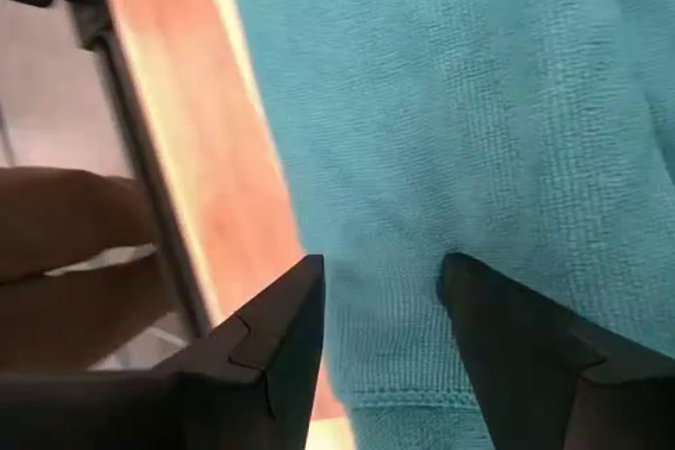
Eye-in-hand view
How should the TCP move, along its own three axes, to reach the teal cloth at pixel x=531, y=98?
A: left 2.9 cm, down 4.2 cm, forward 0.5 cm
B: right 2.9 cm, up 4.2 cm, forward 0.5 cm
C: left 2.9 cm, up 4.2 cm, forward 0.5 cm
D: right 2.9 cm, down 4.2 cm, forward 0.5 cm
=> B
